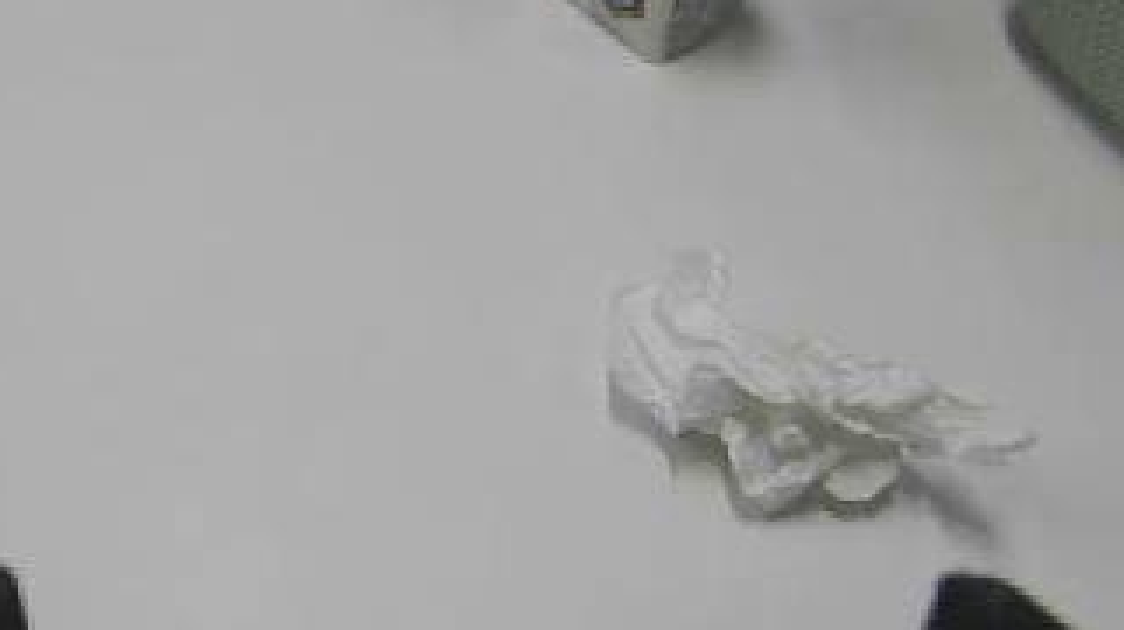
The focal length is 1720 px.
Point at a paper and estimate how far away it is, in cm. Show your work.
Position in the image: (814, 421)
Opposite edges: (746, 508), (837, 346)
Apparent size = √((837 − 746)² + (508 − 346)²) = 186 px
Real size ≈ 4.5 cm
Distance from the camera = focal length × real size / apparent size = 1720 × 4.5 / 186 = 41.6 cm
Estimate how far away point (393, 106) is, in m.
0.494
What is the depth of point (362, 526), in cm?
39.3
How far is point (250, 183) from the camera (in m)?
0.470
